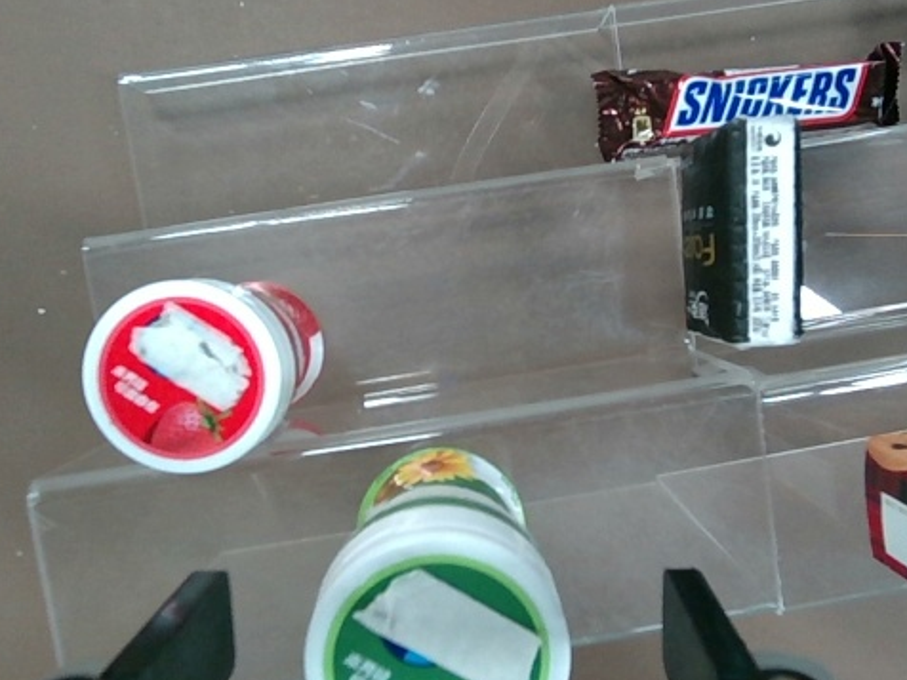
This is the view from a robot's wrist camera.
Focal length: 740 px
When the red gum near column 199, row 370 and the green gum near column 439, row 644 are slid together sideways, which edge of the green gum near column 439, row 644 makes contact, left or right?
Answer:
Left
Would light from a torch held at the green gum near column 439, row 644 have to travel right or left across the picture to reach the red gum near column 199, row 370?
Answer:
Left
